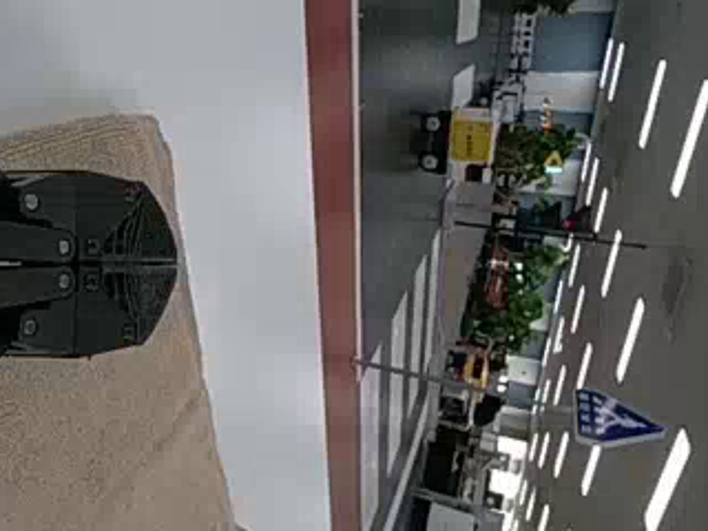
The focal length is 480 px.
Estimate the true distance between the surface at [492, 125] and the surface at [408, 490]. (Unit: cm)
About 566.2 cm.

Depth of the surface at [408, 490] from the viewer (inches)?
About 291.4 in.

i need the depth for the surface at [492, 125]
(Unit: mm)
About 4279 mm.

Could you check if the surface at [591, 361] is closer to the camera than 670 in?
Yep.

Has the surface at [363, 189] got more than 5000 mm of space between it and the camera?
Nope.

